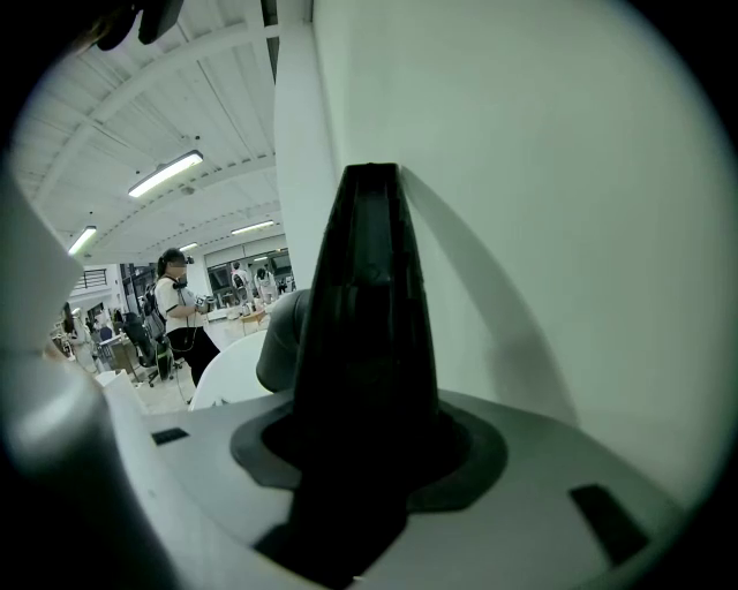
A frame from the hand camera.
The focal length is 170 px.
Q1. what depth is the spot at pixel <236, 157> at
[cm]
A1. about 167.1 cm

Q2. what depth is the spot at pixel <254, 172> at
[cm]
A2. about 193.2 cm

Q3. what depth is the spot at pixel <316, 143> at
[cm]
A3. about 45.2 cm

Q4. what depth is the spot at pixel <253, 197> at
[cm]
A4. about 291.3 cm

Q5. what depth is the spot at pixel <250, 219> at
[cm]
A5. about 375.8 cm

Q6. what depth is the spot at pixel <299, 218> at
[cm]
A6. about 49.3 cm

